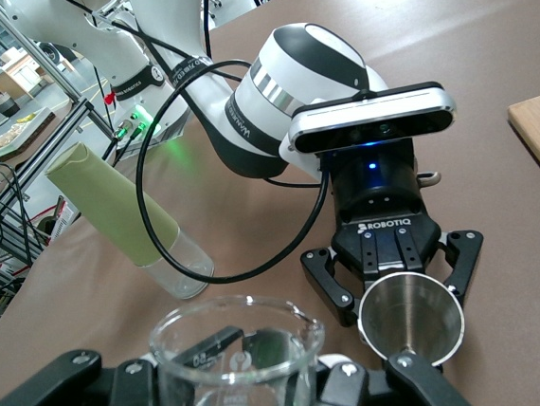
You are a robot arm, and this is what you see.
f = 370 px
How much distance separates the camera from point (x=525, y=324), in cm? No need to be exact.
Approximately 29 cm.

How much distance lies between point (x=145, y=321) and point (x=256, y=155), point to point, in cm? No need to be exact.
Approximately 30 cm.

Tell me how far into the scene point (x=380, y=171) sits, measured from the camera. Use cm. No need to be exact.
Approximately 28 cm.

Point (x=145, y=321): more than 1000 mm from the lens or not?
No.

